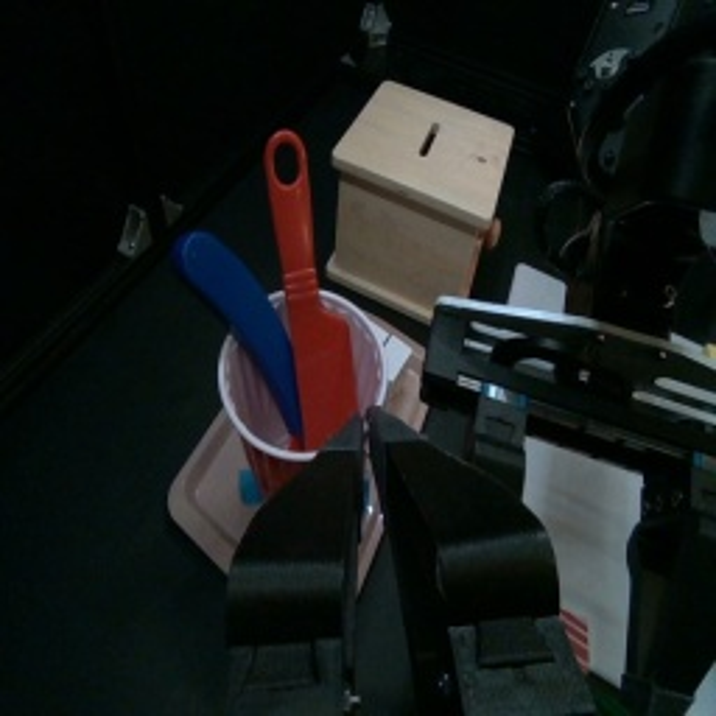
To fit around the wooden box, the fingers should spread 0.139 m.
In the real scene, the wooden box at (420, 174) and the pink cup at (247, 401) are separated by 0.220 m, point to point.
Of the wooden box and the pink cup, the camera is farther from the wooden box.
